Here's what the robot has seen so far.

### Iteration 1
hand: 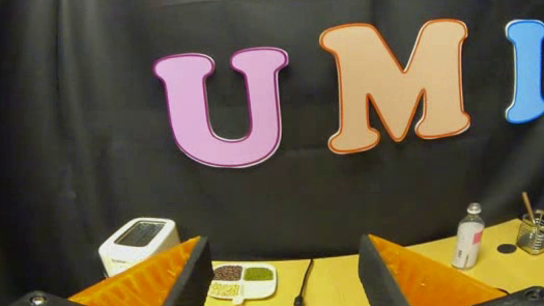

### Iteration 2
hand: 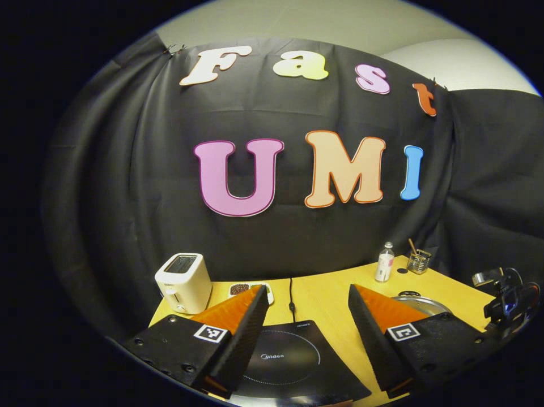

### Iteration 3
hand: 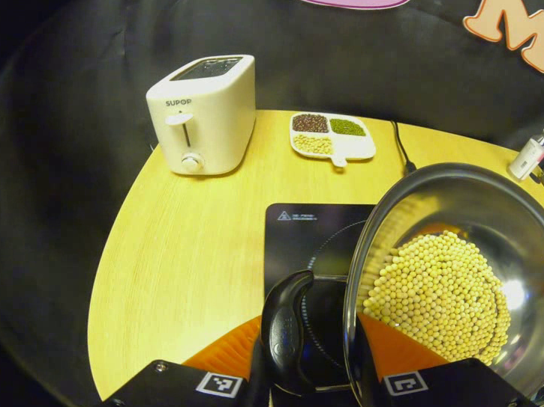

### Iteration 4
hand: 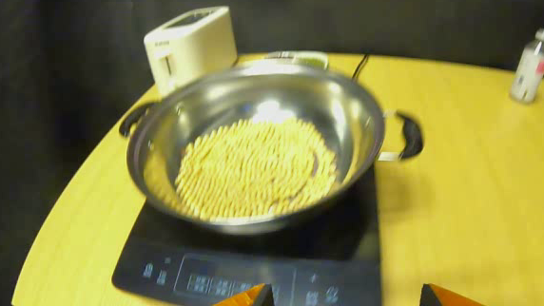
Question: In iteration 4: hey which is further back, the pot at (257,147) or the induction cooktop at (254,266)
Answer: It would be the pot.

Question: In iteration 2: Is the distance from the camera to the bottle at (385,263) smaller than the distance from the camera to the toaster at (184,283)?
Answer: no

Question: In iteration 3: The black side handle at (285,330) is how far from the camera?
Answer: It's 9.9 cm away.

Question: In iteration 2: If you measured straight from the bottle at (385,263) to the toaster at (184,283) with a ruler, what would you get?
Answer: Best guess: 67.3 cm.

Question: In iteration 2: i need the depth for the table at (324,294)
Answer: That's 55.0 cm.

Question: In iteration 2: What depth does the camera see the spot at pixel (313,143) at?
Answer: The depth is 57.9 cm.

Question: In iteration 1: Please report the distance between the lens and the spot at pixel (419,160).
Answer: It's about 73.7 cm away.

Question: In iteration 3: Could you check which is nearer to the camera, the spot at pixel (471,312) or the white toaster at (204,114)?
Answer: That's the spot at pixel (471,312).

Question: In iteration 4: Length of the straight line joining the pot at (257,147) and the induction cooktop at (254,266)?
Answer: The distance is about 17.0 cm.

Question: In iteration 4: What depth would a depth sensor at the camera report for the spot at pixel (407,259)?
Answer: That's 27.5 cm.

